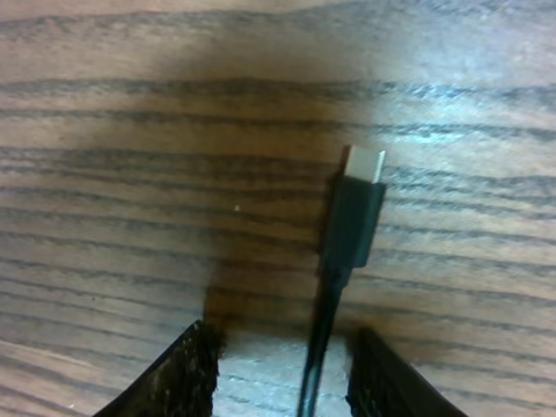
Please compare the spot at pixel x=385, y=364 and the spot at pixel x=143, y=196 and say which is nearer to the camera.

The spot at pixel x=385, y=364

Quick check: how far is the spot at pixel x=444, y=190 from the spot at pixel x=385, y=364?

43 millimeters

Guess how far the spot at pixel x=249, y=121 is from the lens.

91 millimeters

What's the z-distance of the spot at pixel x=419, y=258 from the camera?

92 millimeters

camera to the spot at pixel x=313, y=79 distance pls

88 millimeters

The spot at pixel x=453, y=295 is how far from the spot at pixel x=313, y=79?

64 millimeters

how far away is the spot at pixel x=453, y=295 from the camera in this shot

93 millimeters

